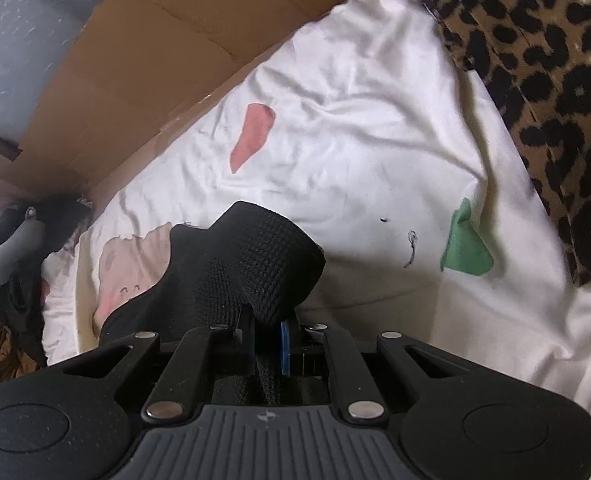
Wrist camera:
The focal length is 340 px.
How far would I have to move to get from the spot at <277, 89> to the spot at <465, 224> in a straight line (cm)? 24.7 centimetres
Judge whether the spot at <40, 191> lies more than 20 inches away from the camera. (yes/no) yes
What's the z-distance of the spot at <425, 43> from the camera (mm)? 222 millimetres
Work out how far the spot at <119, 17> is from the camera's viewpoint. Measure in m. 0.344 metres
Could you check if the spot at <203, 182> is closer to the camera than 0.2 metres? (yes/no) no
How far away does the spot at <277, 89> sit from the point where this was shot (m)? 0.333 metres
